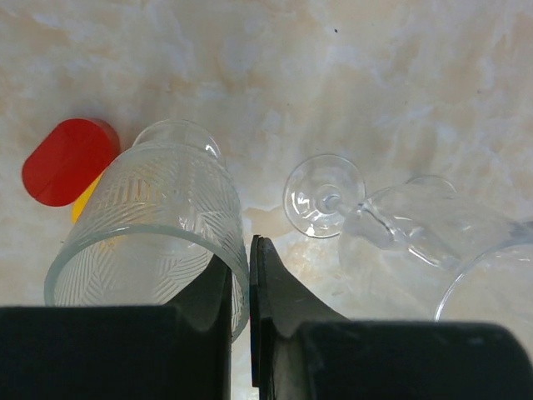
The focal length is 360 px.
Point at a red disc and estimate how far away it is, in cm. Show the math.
Position in the image: (68, 160)
Opposite edges: (33, 197), (104, 122)
Size in the image = sqrt((104 - 33)^2 + (197 - 122)^2) = 103 px
Actual size ≈ 6.6 cm
Depth = focal length * actual size / size in the image = 360 * 6.6 / 103 = 23.1 cm
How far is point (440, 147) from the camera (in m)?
0.295
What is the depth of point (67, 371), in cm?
3.1
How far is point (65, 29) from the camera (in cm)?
23.8
